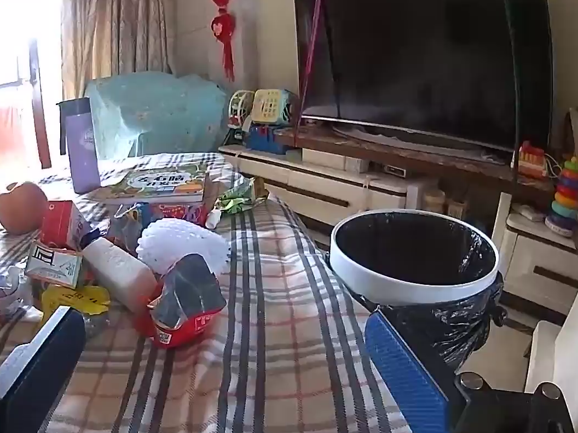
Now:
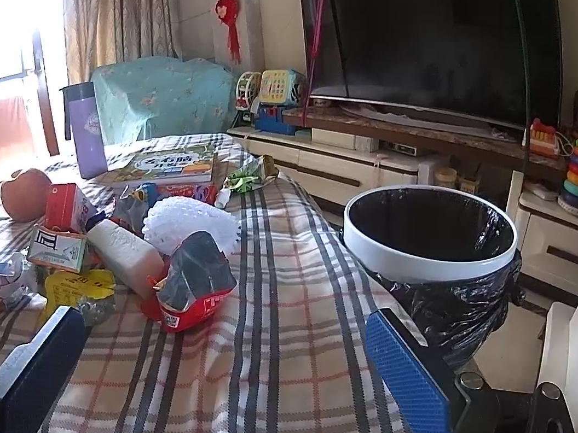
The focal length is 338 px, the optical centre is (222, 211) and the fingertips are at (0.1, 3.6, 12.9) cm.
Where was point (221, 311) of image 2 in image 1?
[210, 329]
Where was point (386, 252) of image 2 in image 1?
[371, 276]
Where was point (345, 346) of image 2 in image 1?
[329, 364]
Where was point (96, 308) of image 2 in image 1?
[90, 323]
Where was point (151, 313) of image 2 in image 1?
[144, 329]
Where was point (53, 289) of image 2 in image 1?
[49, 303]
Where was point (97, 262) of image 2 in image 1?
[91, 278]
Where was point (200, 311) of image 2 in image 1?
[191, 329]
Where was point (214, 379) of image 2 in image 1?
[204, 393]
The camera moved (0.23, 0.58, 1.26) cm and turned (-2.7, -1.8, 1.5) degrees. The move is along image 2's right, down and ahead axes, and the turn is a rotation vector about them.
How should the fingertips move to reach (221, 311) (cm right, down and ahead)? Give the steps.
Same point in image 1: (210, 329)
Lens distortion: small
Corrected for the turn = (210, 329) rotated by (2.7, 1.8, -1.5) degrees = (224, 311)
Disparity in x = 224 - 221 = 3 px, too small to triangulate
Depth: about 24.7 cm
Right of the camera: about -0.1 cm
Down from the camera: about 7.5 cm
Offset = (right, down, depth) - fingertips = (-0.1, 7.5, 24.7) - (0.1, 3.6, 12.9) = (-0.2, 3.9, 11.8) cm
Between the fingers? no
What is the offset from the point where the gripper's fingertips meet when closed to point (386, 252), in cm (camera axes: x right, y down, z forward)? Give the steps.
Same point in image 1: (371, 276)
Lens distortion: too large to triangulate
Depth: about 26.2 cm
Right of the camera: about 13.9 cm
Down from the camera: about 3.5 cm
Offset = (right, down, depth) - fingertips = (13.9, 3.5, 26.2) - (0.1, 3.6, 12.9) = (13.8, -0.1, 13.3) cm
Between the fingers? no
